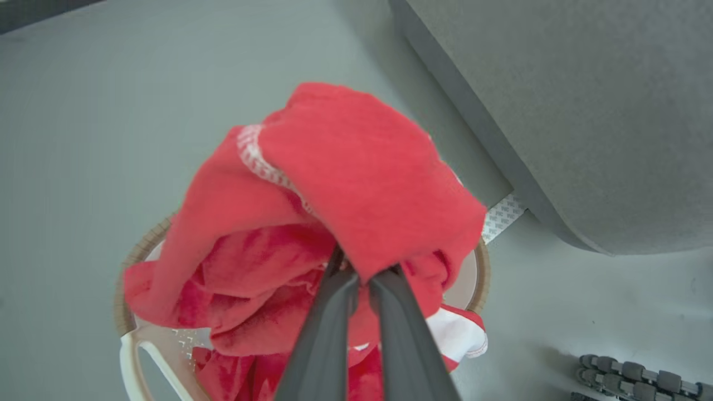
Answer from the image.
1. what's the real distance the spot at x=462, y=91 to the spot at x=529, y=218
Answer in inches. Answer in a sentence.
The distance of the spot at x=462, y=91 from the spot at x=529, y=218 is about 10.5 inches.
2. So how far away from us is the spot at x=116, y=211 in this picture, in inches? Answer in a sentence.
Seen from the camera, the spot at x=116, y=211 lies at a depth of 13.7 inches.
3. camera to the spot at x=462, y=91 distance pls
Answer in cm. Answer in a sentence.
The camera sees the spot at x=462, y=91 at a depth of 37.1 centimeters.
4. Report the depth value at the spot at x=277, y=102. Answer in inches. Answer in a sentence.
The spot at x=277, y=102 lies at roughly 17.1 inches from the camera.
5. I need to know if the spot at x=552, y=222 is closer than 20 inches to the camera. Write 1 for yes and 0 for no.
1
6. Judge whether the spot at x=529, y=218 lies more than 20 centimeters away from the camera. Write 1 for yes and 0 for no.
1
